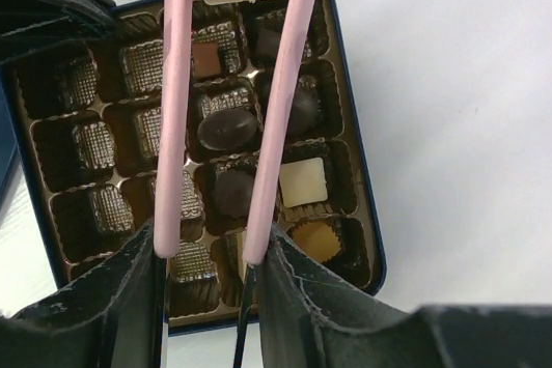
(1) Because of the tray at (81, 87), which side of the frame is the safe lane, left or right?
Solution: right
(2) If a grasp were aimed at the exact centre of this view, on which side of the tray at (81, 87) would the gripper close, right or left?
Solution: right
